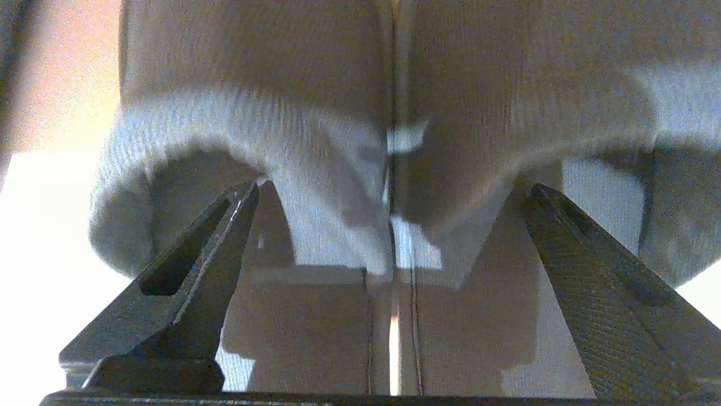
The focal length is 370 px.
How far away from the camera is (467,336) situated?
4.93 inches

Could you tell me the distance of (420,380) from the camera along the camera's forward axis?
0.129 metres

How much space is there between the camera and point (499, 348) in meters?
0.123

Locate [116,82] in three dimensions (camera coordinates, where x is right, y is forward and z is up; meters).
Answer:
(-0.101, 0.148, 0.052)

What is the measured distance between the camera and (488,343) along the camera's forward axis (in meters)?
0.124

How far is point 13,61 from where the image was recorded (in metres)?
0.149

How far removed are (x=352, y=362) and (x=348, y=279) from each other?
30mm

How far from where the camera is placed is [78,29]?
149 millimetres

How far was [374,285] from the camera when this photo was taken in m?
0.129

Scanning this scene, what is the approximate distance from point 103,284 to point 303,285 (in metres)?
0.084

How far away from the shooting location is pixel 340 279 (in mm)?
130

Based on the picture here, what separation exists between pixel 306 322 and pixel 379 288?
1.13 inches

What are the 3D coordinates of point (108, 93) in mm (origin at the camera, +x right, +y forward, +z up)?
(-104, 148, 47)
